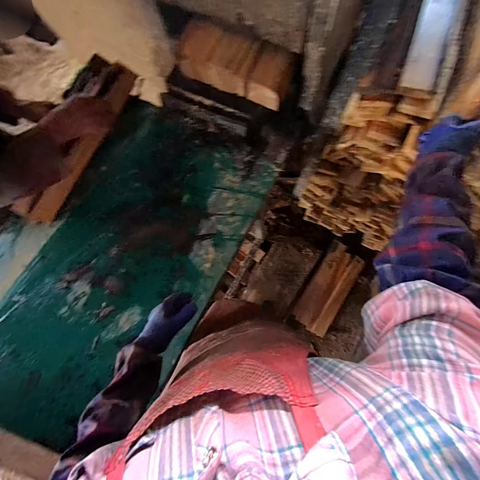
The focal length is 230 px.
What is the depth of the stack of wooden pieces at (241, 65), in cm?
64.0
